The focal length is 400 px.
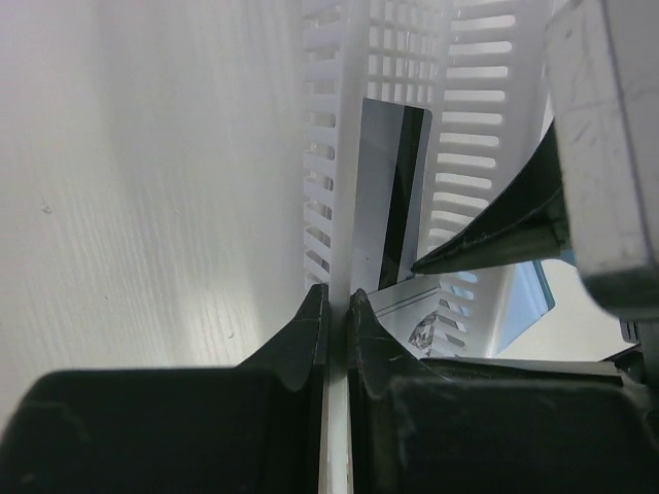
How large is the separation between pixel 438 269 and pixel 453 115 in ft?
0.245

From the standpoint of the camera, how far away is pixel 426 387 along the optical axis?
33mm

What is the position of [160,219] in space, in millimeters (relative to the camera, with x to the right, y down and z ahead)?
(-96, -15, 219)

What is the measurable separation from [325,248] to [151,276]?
0.464 ft

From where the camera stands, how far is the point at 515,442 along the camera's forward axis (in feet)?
0.099

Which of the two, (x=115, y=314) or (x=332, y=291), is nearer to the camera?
(x=332, y=291)

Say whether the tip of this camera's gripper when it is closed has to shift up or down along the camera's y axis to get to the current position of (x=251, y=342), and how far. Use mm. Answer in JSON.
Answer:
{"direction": "down", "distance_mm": 40}

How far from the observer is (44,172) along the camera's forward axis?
0.650 ft

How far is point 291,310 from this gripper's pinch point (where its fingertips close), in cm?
11.4

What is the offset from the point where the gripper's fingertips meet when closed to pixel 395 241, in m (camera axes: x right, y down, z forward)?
(0.026, -0.022, 0.029)

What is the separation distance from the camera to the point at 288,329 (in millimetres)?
103

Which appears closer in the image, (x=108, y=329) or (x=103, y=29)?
(x=103, y=29)

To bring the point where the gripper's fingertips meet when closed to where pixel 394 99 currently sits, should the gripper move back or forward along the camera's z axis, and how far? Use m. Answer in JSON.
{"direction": "forward", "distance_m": 0.022}

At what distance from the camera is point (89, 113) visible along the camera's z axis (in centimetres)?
19.9

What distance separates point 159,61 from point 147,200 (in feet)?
0.237

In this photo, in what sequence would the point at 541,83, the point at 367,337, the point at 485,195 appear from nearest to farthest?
1. the point at 367,337
2. the point at 541,83
3. the point at 485,195

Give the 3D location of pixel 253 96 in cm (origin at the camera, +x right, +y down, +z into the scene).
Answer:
(-4.6, -8.7, 22.9)

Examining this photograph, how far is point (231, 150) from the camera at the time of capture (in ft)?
0.748

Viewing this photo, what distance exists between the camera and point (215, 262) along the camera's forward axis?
23.5 centimetres

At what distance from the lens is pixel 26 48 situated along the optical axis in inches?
7.40

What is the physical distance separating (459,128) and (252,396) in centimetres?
18.1

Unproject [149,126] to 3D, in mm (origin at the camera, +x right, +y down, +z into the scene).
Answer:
(-97, -64, 210)

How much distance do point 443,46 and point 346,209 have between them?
11.6 centimetres

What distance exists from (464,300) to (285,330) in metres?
0.129

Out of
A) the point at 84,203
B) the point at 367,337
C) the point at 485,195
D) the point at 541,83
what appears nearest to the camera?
the point at 367,337

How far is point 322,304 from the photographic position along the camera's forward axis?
123 millimetres
